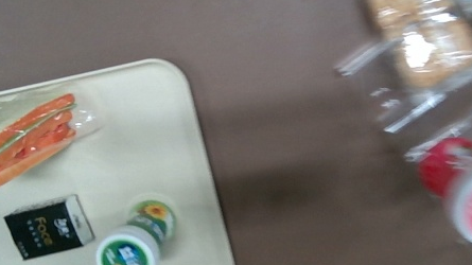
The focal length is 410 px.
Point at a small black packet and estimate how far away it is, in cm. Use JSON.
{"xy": [50, 227], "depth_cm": 42.3}
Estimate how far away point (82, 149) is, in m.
0.432
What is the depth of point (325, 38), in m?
0.395
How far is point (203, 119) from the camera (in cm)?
42.1
